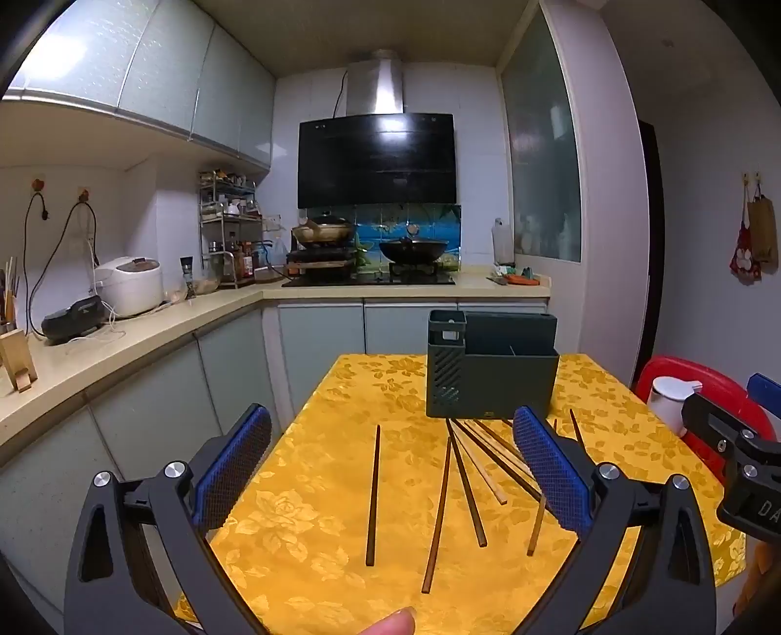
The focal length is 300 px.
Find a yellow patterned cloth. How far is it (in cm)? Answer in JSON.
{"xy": [291, 543], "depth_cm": 23.4}
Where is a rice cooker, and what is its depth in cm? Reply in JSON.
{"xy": [139, 279], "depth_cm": 76.4}
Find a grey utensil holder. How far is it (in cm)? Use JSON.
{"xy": [492, 365], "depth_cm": 42.9}
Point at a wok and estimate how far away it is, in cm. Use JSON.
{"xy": [405, 250], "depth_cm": 124.7}
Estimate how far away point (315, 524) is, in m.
0.263
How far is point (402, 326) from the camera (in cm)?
117.4
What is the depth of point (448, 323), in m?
0.427
